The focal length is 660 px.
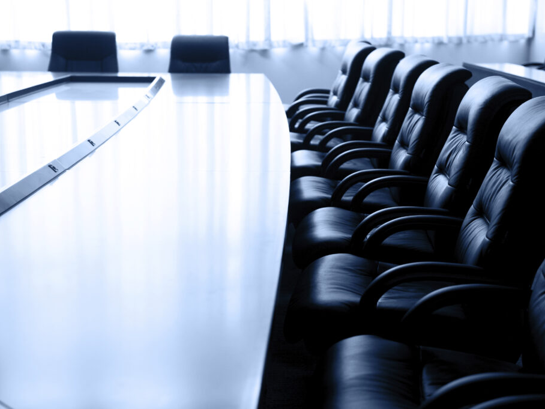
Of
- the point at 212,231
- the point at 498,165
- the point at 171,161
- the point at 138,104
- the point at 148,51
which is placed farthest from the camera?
the point at 148,51

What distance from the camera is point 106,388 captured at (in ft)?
3.04

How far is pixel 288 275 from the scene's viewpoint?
327 centimetres

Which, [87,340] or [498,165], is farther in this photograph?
[498,165]

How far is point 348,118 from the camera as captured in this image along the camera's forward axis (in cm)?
411

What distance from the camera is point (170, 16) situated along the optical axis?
6.81 m

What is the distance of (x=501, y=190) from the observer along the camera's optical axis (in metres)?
1.79

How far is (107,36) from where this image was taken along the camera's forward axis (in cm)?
543

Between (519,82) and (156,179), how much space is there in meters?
3.69

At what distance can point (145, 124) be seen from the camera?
3066 millimetres

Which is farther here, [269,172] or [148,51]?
[148,51]

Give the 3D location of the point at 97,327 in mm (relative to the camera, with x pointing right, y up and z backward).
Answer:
(-294, -206, -1105)

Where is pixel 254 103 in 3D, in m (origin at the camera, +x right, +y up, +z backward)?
(-0.10, 0.58, -3.81)

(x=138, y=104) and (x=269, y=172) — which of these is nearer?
(x=269, y=172)

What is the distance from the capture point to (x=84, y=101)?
12.8 feet

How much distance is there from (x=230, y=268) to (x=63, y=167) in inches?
41.7

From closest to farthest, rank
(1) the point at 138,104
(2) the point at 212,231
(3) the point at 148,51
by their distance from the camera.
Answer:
1. (2) the point at 212,231
2. (1) the point at 138,104
3. (3) the point at 148,51

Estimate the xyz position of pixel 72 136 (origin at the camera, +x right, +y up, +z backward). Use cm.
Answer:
(-84, 29, -277)

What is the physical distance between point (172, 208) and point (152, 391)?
0.90 metres

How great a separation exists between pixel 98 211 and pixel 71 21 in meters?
5.63

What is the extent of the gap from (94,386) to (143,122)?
2305 mm

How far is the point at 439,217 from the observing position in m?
2.06

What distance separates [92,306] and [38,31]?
6.33 meters
